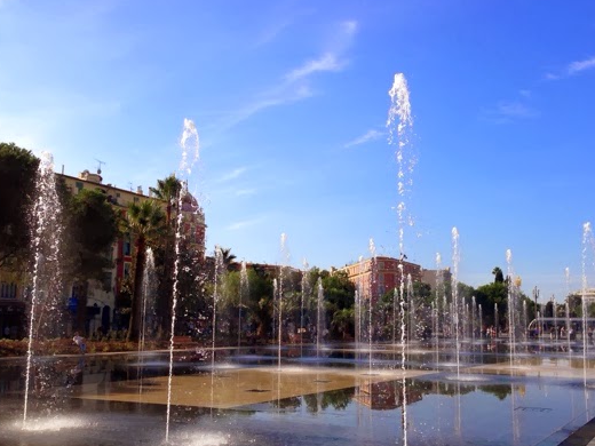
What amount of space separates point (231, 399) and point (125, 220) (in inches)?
1106

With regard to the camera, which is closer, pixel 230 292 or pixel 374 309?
pixel 230 292

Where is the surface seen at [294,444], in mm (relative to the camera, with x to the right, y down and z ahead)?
(-42, 3197, 8712)

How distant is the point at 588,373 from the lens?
21.1 m

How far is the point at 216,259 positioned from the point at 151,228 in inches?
480

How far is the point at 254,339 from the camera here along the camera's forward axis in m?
48.8

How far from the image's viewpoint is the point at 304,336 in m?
59.9

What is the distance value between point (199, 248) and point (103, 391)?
34.3m

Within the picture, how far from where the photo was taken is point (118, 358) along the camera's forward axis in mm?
29014

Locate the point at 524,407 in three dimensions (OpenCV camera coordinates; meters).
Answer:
(4.69, 3.82, 12.39)

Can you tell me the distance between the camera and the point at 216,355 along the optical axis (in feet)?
109

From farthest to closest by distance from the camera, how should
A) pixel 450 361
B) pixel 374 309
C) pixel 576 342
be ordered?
pixel 374 309 → pixel 576 342 → pixel 450 361

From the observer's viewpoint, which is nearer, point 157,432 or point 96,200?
point 157,432

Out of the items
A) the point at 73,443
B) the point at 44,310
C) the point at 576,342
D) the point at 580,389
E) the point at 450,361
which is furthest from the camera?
the point at 576,342

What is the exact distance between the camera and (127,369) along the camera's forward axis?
22.2 meters

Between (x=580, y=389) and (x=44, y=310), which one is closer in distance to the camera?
(x=580, y=389)

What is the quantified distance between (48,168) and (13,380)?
374 inches

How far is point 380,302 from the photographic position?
2888 inches

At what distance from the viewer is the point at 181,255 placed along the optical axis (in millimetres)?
45731

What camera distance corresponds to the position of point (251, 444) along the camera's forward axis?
8712 mm

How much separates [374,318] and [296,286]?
35.5ft

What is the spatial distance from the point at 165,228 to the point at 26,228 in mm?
9540

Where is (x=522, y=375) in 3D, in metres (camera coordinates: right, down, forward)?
(7.45, 5.06, 19.90)
